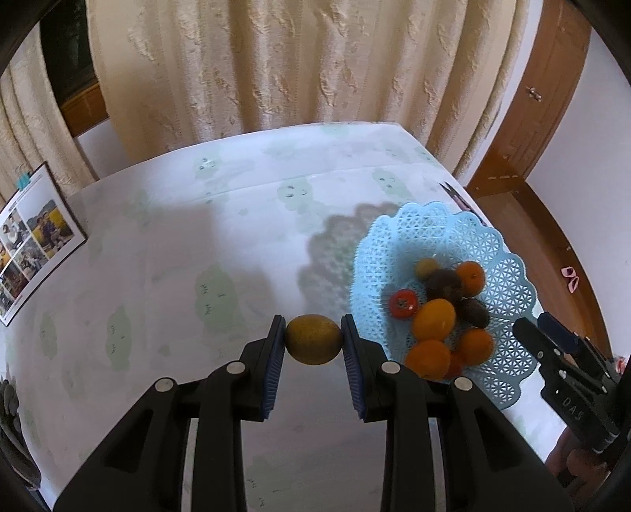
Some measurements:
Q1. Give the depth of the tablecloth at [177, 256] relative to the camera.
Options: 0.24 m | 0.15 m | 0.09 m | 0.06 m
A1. 0.24 m

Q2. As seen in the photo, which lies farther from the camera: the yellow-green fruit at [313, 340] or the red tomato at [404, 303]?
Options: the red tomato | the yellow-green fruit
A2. the red tomato

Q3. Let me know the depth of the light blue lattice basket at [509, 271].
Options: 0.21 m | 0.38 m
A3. 0.21 m

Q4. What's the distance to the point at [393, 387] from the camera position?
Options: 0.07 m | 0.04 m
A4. 0.07 m

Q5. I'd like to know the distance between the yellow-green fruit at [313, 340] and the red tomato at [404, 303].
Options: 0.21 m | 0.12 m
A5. 0.12 m

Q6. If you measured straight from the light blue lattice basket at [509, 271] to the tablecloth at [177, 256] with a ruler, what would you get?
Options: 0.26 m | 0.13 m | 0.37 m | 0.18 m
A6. 0.37 m

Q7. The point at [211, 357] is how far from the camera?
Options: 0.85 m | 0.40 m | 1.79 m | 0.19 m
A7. 0.19 m

